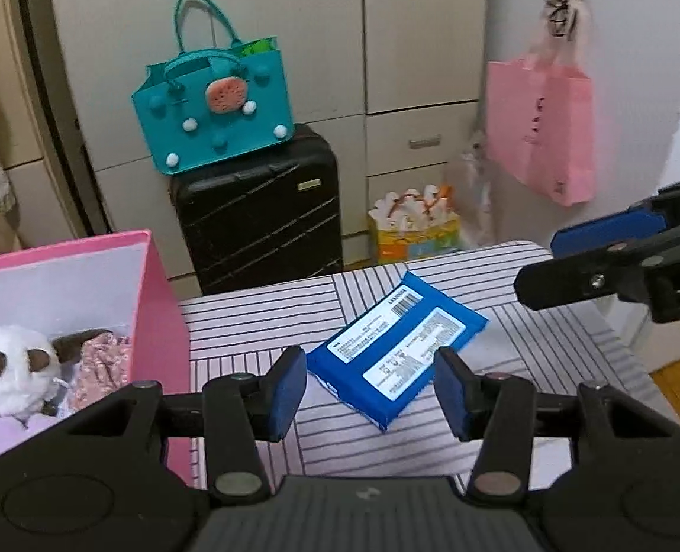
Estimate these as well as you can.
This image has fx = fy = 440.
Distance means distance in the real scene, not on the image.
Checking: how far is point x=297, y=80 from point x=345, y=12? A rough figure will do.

204 mm

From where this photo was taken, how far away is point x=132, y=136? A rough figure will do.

935 mm

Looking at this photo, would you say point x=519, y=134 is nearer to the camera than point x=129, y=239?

no

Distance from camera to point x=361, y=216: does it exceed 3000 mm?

no

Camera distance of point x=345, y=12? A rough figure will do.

902 mm

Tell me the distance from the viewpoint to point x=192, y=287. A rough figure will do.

1269 mm

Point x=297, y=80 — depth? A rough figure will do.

984 mm

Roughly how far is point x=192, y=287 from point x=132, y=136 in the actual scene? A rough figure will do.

496 mm

